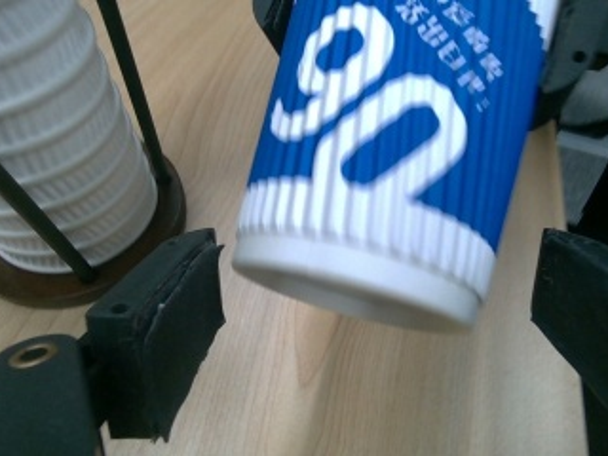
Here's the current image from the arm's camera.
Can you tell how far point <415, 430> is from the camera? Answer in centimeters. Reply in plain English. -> From the lens, point <415, 430> is about 17.5 centimeters away.
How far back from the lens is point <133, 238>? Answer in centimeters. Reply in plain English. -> In camera coordinates, point <133, 238> has a depth of 21.0 centimeters.
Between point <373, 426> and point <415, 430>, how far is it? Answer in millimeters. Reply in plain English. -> Going straight from point <415, 430> to point <373, 426> covers 18 millimeters.
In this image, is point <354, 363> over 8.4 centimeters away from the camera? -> Yes
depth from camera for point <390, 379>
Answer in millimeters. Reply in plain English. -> The estimated depth of point <390, 379> from the camera is 187 millimeters.
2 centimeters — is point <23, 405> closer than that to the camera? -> No
